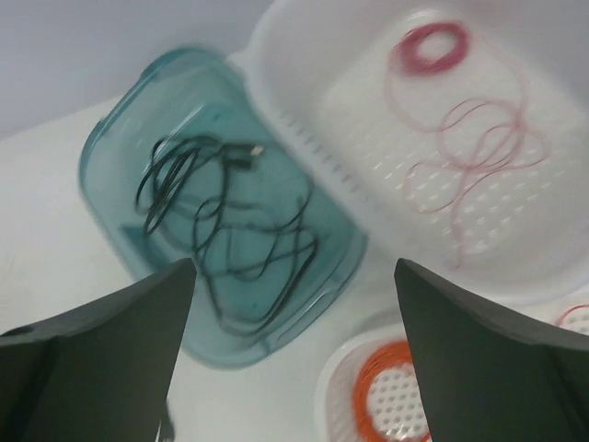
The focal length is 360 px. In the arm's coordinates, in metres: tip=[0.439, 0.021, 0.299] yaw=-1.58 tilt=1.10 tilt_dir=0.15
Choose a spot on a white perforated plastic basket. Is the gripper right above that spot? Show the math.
White perforated plastic basket: at (396, 409)
Spot straight below the gripper: (366, 285)
Gap right in the picture ≈ 0.027 m
Gap up in the picture ≈ -0.132 m
Picture right, in the arm's axes = (cos(yaw), sin(yaw)) = (cos(-1.58), sin(-1.58)) = (-0.009, -1.000)
Picture up, in the arm's axes = (-sin(yaw), cos(yaw)) = (1.000, -0.009)
Move = gap right × picture right + gap up × picture up = 0.027 × (-0.009, -1.000) + (-0.132) × (1.000, -0.009) = (-0.132, -0.026) m
Goal = tip + move = (0.439, 0.021) + (-0.132, -0.026) = (0.307, -0.005) m
Distance to move = √((-0.132)² + (-0.026)²) = 0.135 m
Lined up (within 0.02 m)? 0.135 ≥ 0.02, so no
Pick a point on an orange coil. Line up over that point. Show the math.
Orange coil: at (393, 354)
Spot straight below the gripper: (366, 285)
Gap right in the picture ≈ 0.027 m
Gap up in the picture ≈ -0.075 m
Picture right, in the arm's axes = (cos(yaw), sin(yaw)) = (cos(-1.58), sin(-1.58)) = (-0.009, -1.000)
Picture up, in the arm's axes = (-sin(yaw), cos(yaw)) = (1.000, -0.009)
Move = gap right × picture right + gap up × picture up = 0.027 × (-0.009, -1.000) + (-0.075) × (1.000, -0.009) = (-0.075, -0.026) m
Goal = tip + move = (0.439, 0.021) + (-0.075, -0.026) = (0.364, -0.005) m
Distance to move = √((-0.075)² + (-0.026)²) = 0.079 m
Already lined up (within 0.02 m)? 0.079 ≥ 0.02, so no
